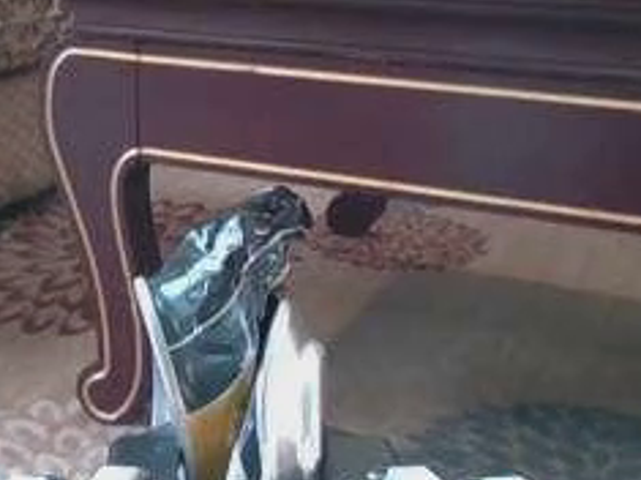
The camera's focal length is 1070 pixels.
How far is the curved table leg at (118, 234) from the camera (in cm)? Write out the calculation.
True size: about 7.7 cm
Edge pixels: (81, 239), (154, 230)
Apparent size = sqrt((154 - 81)^2 + (239 - 230)^2) = 74 px
Depth = focal length * true size / apparent size = 1070 * 7.7 / 74 = 111.3 cm
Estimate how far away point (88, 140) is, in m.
1.093
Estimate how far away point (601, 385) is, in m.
1.265
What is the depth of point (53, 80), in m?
1.064
